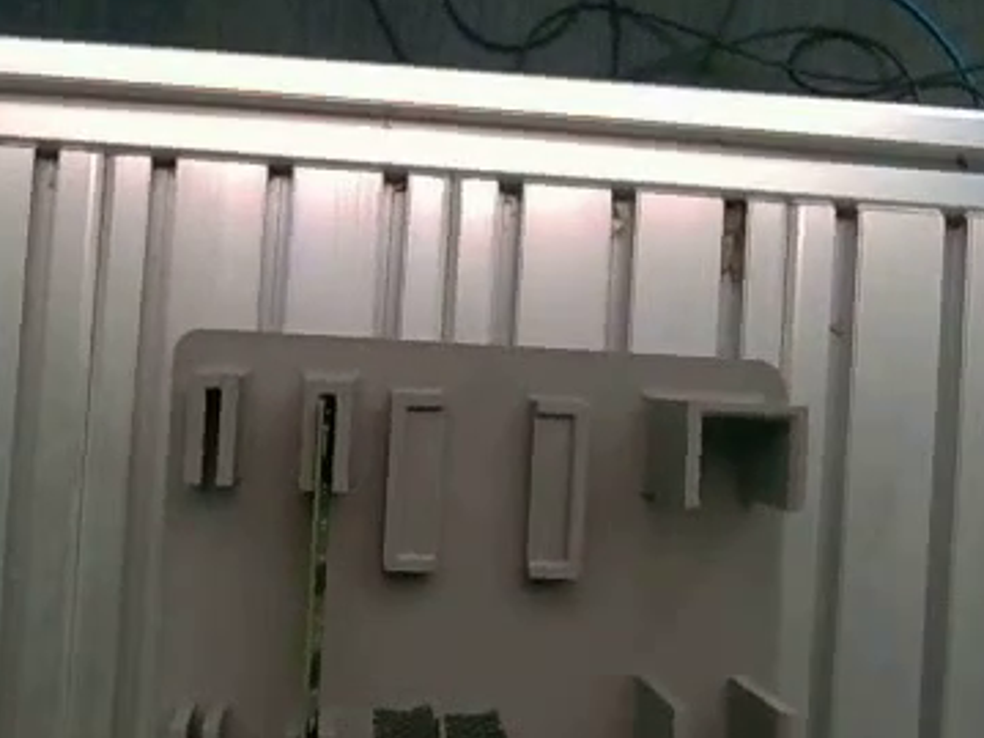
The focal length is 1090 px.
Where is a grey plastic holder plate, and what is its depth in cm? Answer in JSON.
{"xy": [555, 517], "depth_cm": 35.7}
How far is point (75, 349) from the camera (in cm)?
36.9
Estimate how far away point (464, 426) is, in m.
0.364
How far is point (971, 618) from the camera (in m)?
0.377
